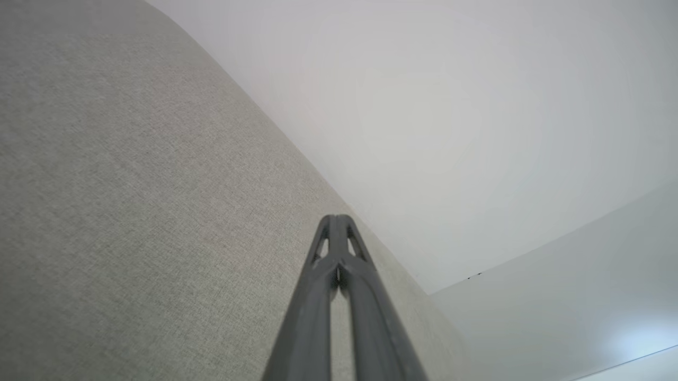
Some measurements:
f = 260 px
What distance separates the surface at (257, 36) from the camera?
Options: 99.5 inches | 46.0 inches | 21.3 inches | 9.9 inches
21.3 inches
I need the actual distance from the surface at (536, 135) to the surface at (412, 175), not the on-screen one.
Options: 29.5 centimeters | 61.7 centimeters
29.5 centimeters
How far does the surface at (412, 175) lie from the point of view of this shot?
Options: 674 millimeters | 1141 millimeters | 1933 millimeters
674 millimeters
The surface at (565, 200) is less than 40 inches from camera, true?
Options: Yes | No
Yes
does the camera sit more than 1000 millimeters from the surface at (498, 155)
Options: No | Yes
No
